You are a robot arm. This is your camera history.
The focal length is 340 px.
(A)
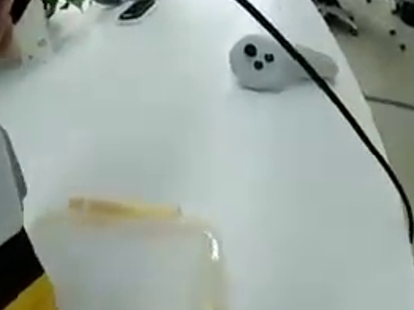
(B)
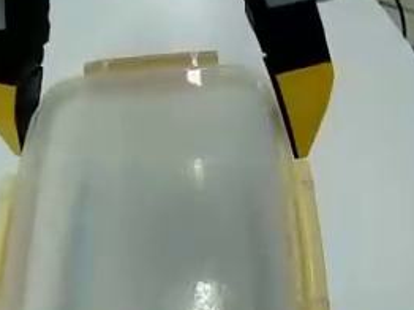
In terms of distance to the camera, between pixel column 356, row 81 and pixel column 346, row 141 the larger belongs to pixel column 356, row 81.
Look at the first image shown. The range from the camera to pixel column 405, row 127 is 163 cm.
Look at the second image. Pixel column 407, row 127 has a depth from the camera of 23 cm.
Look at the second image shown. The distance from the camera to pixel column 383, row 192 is 19 cm.
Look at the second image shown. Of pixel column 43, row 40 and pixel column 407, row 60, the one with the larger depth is pixel column 407, row 60.
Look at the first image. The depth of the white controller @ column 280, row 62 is 37 cm.
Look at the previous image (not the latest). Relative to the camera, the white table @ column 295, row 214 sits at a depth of 25 cm.
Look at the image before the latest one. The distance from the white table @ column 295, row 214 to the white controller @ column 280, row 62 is 19 cm.
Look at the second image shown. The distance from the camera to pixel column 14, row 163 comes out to 21 cm.
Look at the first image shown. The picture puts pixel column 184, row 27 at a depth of 54 cm.
